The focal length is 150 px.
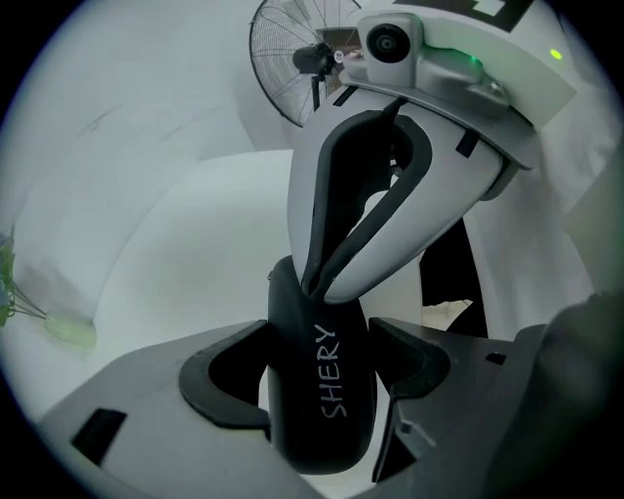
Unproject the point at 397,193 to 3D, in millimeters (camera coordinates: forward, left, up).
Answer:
(65, -40, 27)

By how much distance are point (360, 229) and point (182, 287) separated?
22.3 cm

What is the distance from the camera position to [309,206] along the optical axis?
0.09m

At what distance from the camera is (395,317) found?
11.9cm

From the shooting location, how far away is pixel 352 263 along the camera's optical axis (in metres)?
0.07

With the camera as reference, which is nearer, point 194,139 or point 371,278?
point 371,278

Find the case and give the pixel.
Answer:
(327, 419)

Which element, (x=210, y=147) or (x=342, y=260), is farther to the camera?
(x=210, y=147)

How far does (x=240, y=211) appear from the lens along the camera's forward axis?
21.6 centimetres

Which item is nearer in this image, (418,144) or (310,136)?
(418,144)

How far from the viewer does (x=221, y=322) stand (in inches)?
5.18

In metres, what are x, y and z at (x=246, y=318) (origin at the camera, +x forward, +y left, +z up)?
(0.134, 0.071, -0.071)

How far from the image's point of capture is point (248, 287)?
15.1cm

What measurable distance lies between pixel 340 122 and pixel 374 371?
0.16 metres

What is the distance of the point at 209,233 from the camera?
0.652ft

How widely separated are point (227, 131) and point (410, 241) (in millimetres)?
732

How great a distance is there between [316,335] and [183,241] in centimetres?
25.8

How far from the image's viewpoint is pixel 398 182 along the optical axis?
0.07 metres
